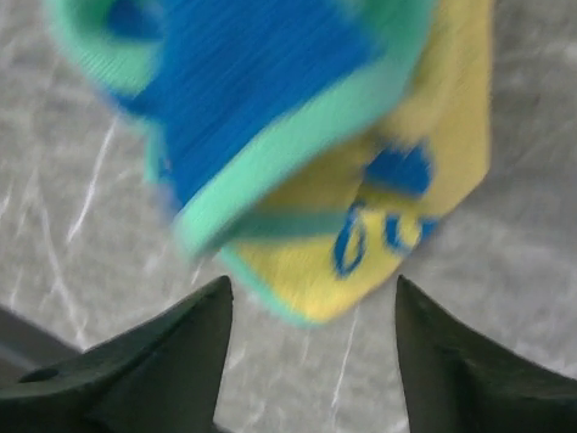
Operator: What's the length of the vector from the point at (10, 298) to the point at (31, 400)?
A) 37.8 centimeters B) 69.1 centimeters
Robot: A) 37.8 centimeters
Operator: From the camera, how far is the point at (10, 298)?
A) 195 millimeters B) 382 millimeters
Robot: B) 382 millimeters
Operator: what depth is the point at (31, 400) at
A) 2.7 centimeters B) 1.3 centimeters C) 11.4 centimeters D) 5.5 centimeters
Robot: D) 5.5 centimeters
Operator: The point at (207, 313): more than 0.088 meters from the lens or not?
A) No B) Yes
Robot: B) Yes
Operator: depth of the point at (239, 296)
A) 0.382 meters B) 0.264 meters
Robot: B) 0.264 meters
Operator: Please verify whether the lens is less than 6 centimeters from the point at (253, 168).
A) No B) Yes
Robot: A) No
